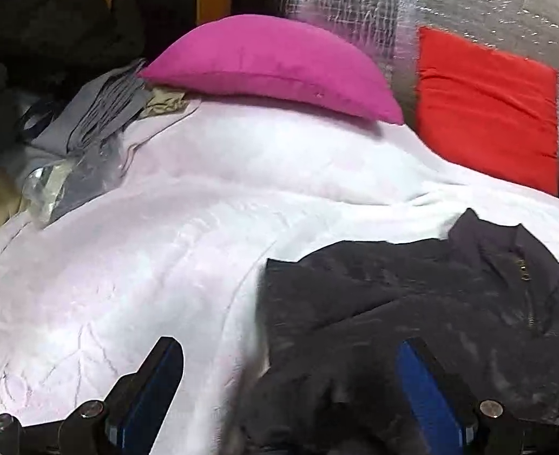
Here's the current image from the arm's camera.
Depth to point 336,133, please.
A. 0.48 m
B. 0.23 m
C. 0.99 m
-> A
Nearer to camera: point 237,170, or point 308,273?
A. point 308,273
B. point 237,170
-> A
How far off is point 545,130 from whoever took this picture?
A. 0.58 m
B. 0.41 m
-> A
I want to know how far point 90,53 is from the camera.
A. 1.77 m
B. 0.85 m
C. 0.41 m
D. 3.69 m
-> C
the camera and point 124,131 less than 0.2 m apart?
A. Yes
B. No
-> B
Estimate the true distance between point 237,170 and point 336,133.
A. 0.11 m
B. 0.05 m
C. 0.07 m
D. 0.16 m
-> D
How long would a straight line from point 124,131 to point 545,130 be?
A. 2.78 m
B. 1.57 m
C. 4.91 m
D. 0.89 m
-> D
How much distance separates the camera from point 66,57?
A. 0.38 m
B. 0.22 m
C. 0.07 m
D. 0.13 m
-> A
